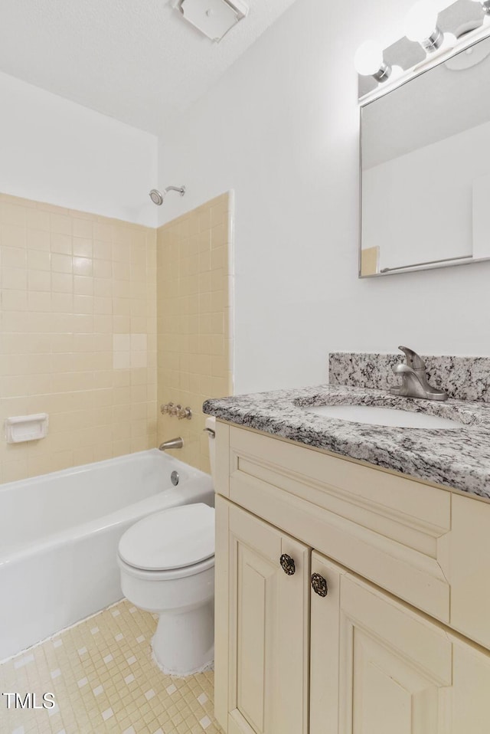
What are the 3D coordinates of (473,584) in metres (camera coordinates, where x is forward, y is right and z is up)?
(0.44, 0.29, -0.27)

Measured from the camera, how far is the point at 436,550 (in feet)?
1.56

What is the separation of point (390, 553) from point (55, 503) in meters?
1.89

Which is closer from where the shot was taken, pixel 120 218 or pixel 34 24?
pixel 34 24

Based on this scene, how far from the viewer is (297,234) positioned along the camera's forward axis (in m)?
1.36

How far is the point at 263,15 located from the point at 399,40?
2.29ft

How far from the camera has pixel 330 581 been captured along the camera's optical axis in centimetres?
62

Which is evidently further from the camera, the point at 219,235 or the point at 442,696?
the point at 219,235

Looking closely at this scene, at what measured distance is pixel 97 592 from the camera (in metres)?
1.45

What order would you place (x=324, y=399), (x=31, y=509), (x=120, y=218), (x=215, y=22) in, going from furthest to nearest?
1. (x=120, y=218)
2. (x=31, y=509)
3. (x=215, y=22)
4. (x=324, y=399)

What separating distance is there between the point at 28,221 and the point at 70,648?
1925 millimetres

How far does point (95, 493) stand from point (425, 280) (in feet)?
6.47

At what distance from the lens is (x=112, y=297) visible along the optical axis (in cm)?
212

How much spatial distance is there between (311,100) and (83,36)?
105 cm

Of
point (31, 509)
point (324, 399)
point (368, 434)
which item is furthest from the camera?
point (31, 509)

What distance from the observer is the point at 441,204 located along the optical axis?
0.96 m

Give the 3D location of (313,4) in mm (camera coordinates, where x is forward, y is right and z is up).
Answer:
(1269, 250, 1320)

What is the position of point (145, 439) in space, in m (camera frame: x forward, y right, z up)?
(2.28, -0.65, -0.47)

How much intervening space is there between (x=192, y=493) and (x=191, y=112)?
2045mm

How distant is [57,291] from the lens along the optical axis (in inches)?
75.1

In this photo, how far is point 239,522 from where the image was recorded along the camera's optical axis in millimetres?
819

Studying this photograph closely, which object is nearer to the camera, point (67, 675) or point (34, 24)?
point (67, 675)

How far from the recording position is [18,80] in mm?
1746
